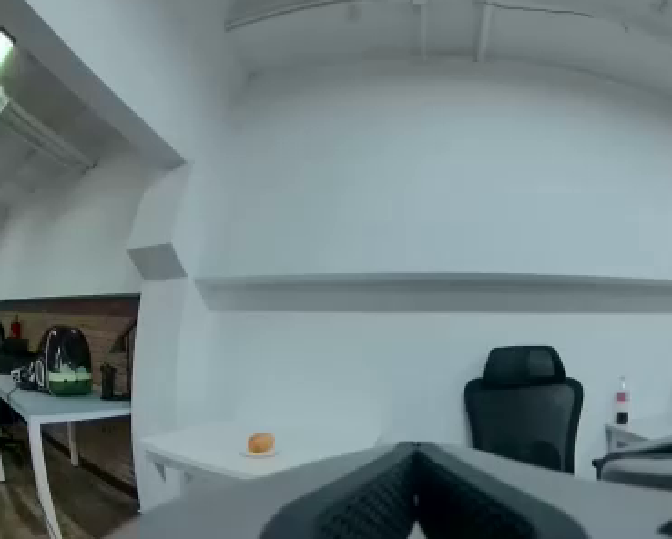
(1) Say the depth of the spot at column 193, row 326. Answer in meters. Leave out the unit.
Solution: 1.50
(2) In three-dimensional space, how far apart are the spot at column 461, row 137 and the spot at column 357, row 419? Answer in meters. Leave out the unit.
Solution: 1.53
(3) What's the distance to the spot at column 388, row 223 from the camera position? Answer in meters. Leave out the unit.
Solution: 1.25
(4) In this picture, how far from the camera is the spot at column 436, row 210? Answer in meters. Leave out the unit.
Solution: 1.20
